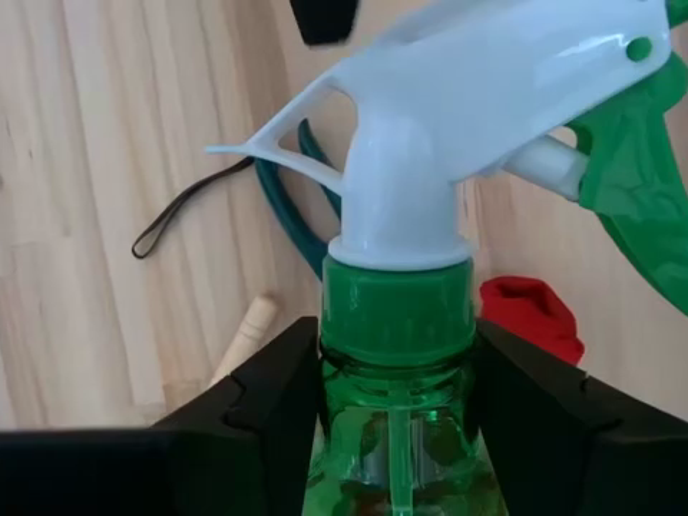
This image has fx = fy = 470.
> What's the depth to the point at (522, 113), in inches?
Somewhere near 2.9 in.
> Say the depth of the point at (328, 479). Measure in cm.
I'd say 8.8 cm.
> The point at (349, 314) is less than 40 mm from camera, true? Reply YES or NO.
NO
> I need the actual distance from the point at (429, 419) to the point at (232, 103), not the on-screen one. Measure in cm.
About 27.1 cm, straight-line.
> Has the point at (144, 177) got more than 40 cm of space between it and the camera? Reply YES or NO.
NO
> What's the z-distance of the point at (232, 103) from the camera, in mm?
Estimated at 307 mm.
